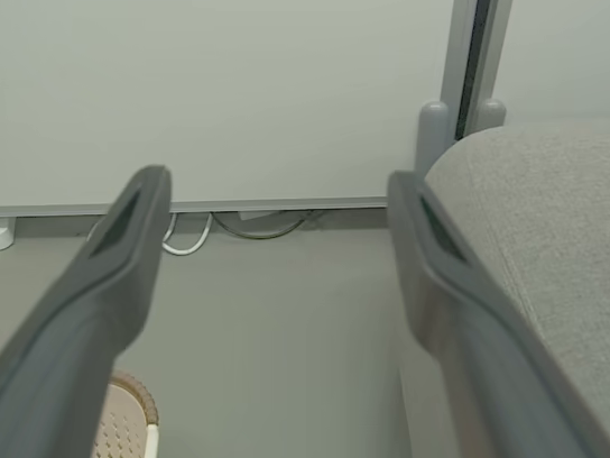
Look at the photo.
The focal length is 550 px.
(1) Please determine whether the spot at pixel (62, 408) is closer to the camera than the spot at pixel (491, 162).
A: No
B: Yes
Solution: B
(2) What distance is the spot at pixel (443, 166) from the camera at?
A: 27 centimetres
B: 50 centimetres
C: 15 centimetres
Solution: B
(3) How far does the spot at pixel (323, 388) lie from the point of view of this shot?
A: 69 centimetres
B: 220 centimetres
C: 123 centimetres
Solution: A
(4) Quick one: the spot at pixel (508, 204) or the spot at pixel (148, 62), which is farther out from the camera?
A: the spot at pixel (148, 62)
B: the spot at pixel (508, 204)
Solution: A
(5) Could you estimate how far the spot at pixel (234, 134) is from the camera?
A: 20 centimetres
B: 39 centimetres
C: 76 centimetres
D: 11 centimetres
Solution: C
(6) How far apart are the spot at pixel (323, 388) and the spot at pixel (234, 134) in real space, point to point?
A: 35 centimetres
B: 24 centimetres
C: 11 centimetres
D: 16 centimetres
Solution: A
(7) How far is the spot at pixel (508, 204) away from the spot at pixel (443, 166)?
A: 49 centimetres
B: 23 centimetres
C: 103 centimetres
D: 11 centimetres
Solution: D
